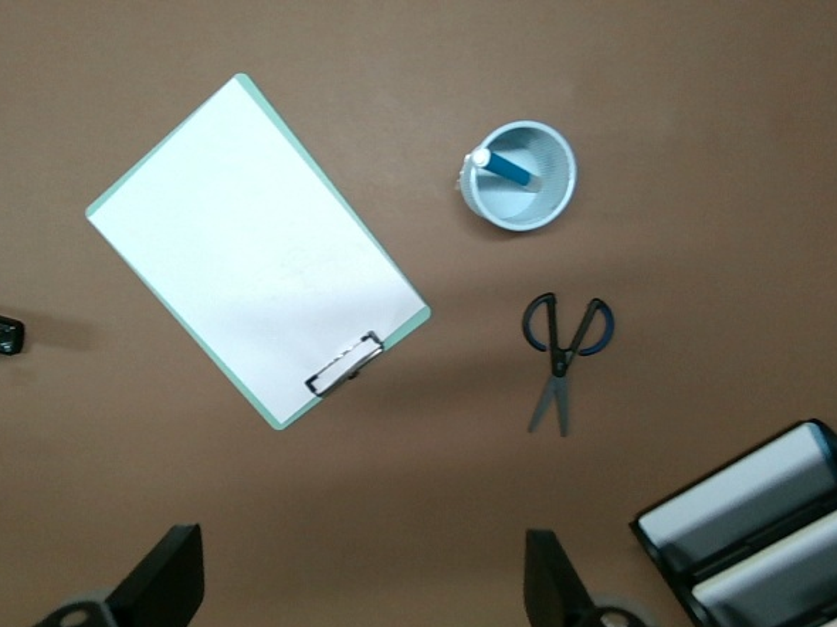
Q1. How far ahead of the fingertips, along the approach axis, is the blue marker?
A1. I'd say 303 millimeters.

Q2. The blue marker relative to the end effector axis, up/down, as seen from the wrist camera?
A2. About 175 millimeters up.

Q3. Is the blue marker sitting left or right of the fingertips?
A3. It's right for the blue marker.

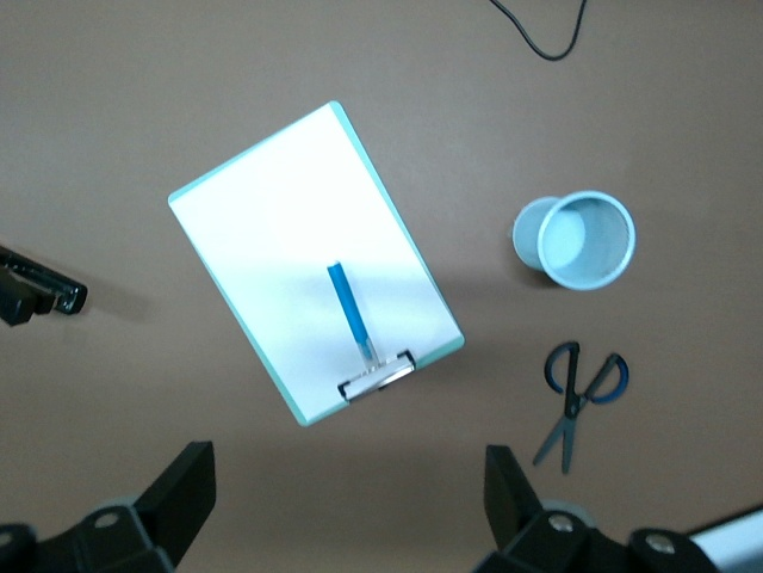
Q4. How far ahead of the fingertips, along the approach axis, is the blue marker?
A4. I'd say 353 millimeters.

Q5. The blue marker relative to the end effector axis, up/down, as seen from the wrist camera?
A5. About 18 millimeters up.

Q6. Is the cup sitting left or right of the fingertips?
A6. It's right for the cup.

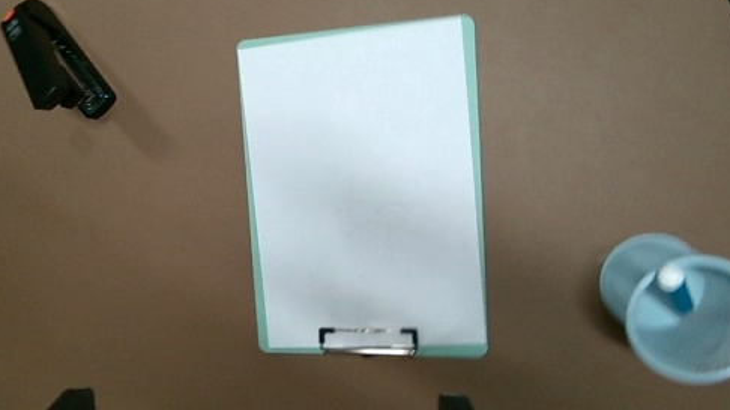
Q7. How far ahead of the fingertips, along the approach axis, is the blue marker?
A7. I'd say 221 millimeters.

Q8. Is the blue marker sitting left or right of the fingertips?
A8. It's right for the blue marker.

